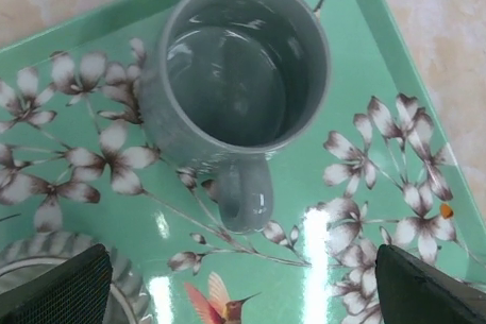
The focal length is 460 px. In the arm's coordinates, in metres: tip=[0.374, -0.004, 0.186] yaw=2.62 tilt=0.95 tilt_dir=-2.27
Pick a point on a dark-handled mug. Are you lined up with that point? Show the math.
Dark-handled mug: pixel (236, 69)
Where the gripper would land if lowered straight down: (184, 240)
Offset right in the picture ≈ 0.034 m
Offset up in the picture ≈ 0.116 m
Picture right, in the arm's axes = (cos(yaw), sin(yaw)) = (cos(2.62), sin(2.62)) = (-0.867, 0.498)
Picture up, in the arm's axes = (-sin(yaw), cos(yaw)) = (-0.498, -0.867)
Move = offset right × picture right + offset up × picture up = 0.034 × (-0.867, 0.498) + 0.116 × (-0.498, -0.867) = (-0.087, -0.084) m
Target = tip + move = (0.374, -0.004) + (-0.087, -0.084) = (0.287, -0.088) m
Length of the move = √((-0.087)² + (-0.084)²) = 0.121 m
Lined up (within 0.02 m)? 0.121 ≥ 0.02, so no
